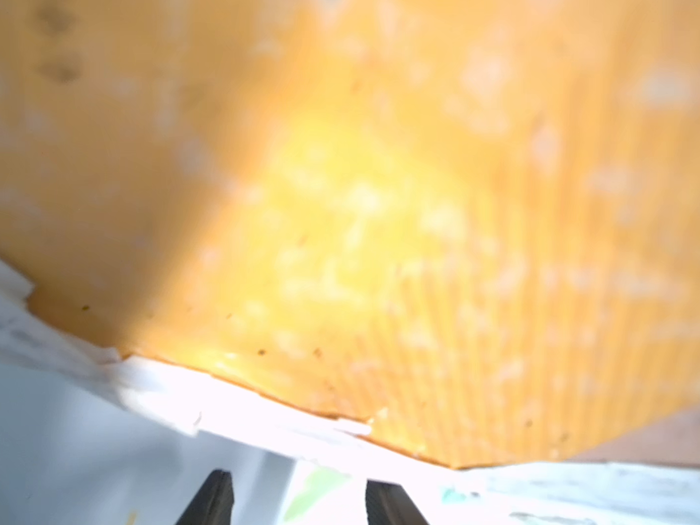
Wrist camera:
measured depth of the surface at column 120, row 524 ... 11.4 centimeters
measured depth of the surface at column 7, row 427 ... 10.7 centimeters
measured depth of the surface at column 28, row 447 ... 10.8 centimeters
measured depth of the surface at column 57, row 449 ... 11.0 centimeters
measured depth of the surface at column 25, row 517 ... 10.8 centimeters
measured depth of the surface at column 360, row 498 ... 12.8 centimeters
